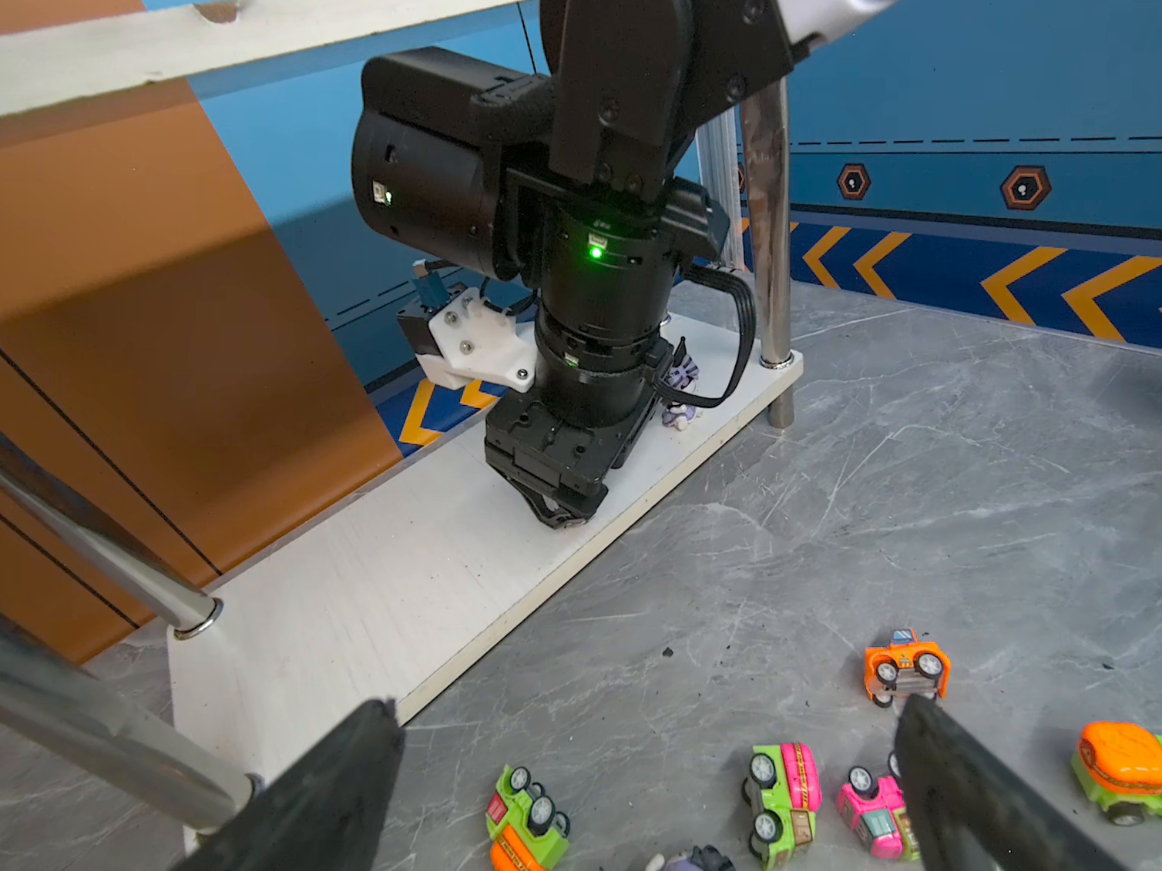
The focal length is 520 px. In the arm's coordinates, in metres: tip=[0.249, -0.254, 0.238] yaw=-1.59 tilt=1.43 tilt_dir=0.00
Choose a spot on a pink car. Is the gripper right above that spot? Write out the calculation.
Pink car: pixel (876, 818)
Spot straight below the gripper: below the picture
Offset right in the picture ≈ 0.079 m
Offset up in the picture ≈ 0.052 m
Picture right, in the arm's axes = (cos(yaw), sin(yaw)) = (cos(-1.59), sin(-1.59)) = (-0.019, -1.000)
Picture up, in the arm's axes = (-sin(yaw), cos(yaw)) = (1.000, -0.019)
Move = offset right × picture right + offset up × picture up = 0.079 × (-0.019, -1.000) + 0.052 × (1.000, -0.019) = (0.050, -0.080) m
Target = tip + move = (0.249, -0.254) + (0.050, -0.080) = (0.299, -0.334) m
Distance to move = √(0.050² + (-0.080)²) = 0.094 m
Lined up (within 0.02 m)? 0.094 ≥ 0.02, so no
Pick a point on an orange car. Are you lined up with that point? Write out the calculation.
Orange car: pixel (905, 670)
Spot straight below the gripper: below the picture
Offset right in the picture ≈ 0.117 m
Offset up in the picture ≈ 0.115 m
Picture right, in the arm's axes = (cos(yaw), sin(yaw)) = (cos(-1.59), sin(-1.59)) = (-0.019, -1.000)
Picture up, in the arm's axes = (-sin(yaw), cos(yaw)) = (1.000, -0.019)
Move = offset right × picture right + offset up × picture up = 0.117 × (-0.019, -1.000) + 0.115 × (1.000, -0.019) = (0.113, -0.119) m
Target = tip + move = (0.249, -0.254) + (0.113, -0.119) = (0.362, -0.373) m
Distance to move = √(0.113² + (-0.119)²) = 0.164 m
Lined up (within 0.02 m)? 0.164 ≥ 0.02, so no
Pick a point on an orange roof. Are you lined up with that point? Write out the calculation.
Orange roof: pixel (1141, 775)
Spot straight below the gripper: below the picture
Offset right in the picture ≈ 0.193 m
Offset up in the picture ≈ 0.055 m
Picture right, in the arm's axes = (cos(yaw), sin(yaw)) = (cos(-1.59), sin(-1.59)) = (-0.019, -1.000)
Picture up, in the arm's axes = (-sin(yaw), cos(yaw)) = (1.000, -0.019)
Move = offset right × picture right + offset up × picture up = 0.193 × (-0.019, -1.000) + 0.055 × (1.000, -0.019) = (0.051, -0.194) m
Target = tip + move = (0.249, -0.254) + (0.051, -0.194) = (0.300, -0.448) m
Distance to move = √(0.051² + (-0.194)²) = 0.201 m
Lined up (within 0.02 m)? 0.201 ≥ 0.02, so no
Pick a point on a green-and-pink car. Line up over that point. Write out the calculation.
Green-and-pink car: pixel (784, 804)
Spot straight below the gripper: below the picture
Offset right in the picture ≈ 0.039 m
Offset up in the picture ≈ 0.061 m
Picture right, in the arm's axes = (cos(yaw), sin(yaw)) = (cos(-1.59), sin(-1.59)) = (-0.019, -1.000)
Picture up, in the arm's axes = (-sin(yaw), cos(yaw)) = (1.000, -0.019)
Move = offset right × picture right + offset up × picture up = 0.039 × (-0.019, -1.000) + 0.061 × (1.000, -0.019) = (0.060, -0.040) m
Target = tip + move = (0.249, -0.254) + (0.060, -0.040) = (0.309, -0.294) m
Distance to move = √(0.060² + (-0.040)²) = 0.072 m
Lined up to begin with (within 0.02 m)? 0.072 ≥ 0.02, so no
